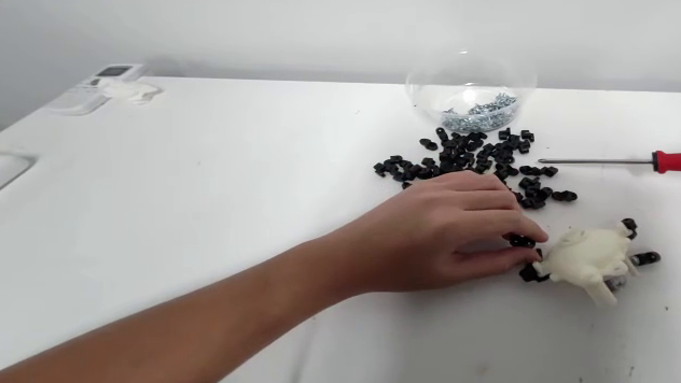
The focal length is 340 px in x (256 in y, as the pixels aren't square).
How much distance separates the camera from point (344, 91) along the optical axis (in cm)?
44.4

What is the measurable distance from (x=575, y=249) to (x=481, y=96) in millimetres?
243

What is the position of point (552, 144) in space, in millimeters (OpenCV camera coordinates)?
(202, -51, 298)

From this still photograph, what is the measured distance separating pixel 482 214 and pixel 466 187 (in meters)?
0.03

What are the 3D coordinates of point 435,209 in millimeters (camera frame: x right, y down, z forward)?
(59, 18, 232)

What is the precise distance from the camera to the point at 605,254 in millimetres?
202

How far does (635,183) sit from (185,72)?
2.347ft

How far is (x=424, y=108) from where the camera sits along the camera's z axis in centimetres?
37.9

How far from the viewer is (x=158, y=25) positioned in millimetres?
643

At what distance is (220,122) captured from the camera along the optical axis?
49.4 cm

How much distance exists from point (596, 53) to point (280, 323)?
43.5 cm

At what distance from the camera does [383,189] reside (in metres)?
0.35

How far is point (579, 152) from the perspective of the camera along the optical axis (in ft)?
0.92

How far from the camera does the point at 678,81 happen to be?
0.27m

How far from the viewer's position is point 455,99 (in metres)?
0.37

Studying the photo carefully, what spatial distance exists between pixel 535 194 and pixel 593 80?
0.721 ft

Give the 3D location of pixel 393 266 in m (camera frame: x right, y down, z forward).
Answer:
(0.035, 0.063, 0.248)
